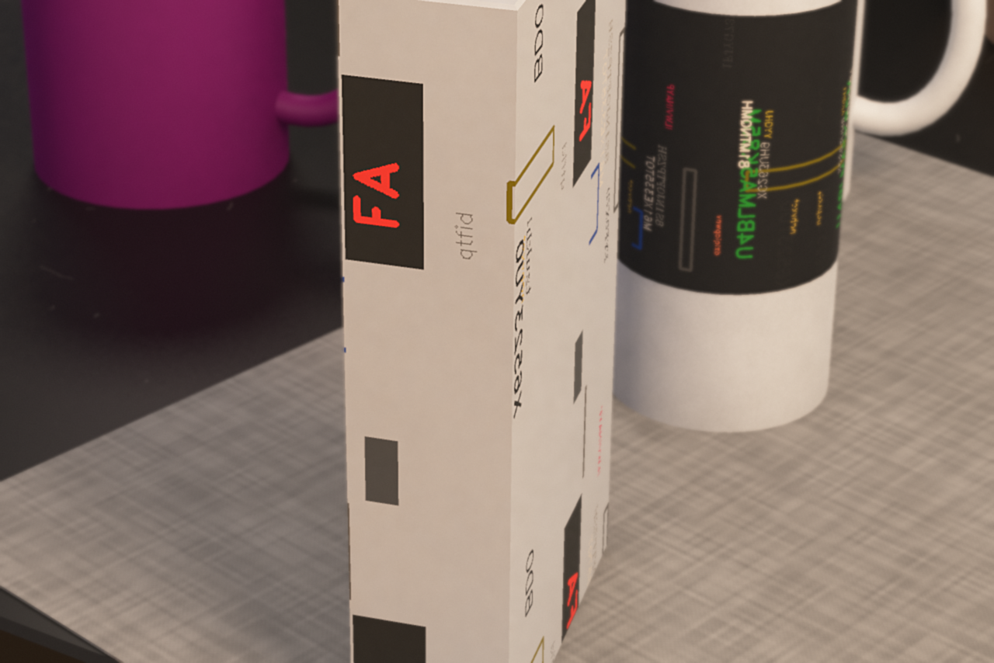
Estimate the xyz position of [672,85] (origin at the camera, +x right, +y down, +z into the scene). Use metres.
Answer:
(0.043, -0.060, 0.623)

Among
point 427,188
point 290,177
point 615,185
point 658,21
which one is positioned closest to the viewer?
point 427,188

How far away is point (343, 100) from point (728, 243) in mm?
185

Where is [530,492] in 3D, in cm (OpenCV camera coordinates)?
(0.7, 3.3, 52.1)

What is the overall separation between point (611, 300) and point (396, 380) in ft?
0.299

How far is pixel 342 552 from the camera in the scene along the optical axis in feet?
1.994

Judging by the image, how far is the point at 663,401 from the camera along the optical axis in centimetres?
66.3

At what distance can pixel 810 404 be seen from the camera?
2.199 ft

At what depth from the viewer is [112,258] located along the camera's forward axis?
2.471 ft

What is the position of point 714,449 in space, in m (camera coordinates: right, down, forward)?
(0.056, 0.030, 0.654)

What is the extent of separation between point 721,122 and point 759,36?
24 mm

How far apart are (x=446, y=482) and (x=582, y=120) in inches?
3.16

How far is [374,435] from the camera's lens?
50.7 centimetres

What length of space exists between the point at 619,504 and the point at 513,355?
0.480 ft

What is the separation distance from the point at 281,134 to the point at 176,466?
19.0 cm

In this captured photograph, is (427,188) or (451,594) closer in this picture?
(427,188)

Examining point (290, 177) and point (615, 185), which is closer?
point (615, 185)

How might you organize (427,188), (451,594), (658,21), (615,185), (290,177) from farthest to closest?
(290,177) → (658,21) → (615,185) → (451,594) → (427,188)

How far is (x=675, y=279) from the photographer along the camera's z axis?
2.117 feet

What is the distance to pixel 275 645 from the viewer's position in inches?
22.55

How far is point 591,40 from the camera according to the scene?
1.705 ft

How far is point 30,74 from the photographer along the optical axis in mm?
790

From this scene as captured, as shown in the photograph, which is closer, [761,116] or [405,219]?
[405,219]
